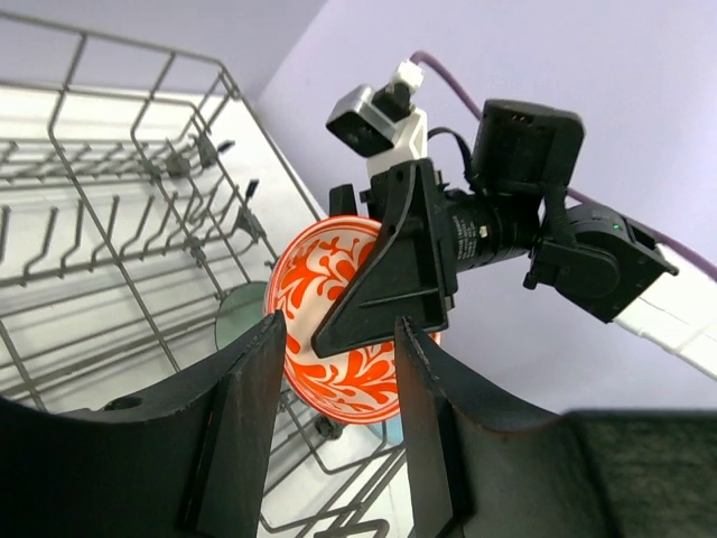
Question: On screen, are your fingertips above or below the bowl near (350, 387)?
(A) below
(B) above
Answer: (B) above

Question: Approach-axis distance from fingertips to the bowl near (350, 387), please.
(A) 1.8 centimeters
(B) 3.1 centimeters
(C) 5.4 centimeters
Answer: (B) 3.1 centimeters

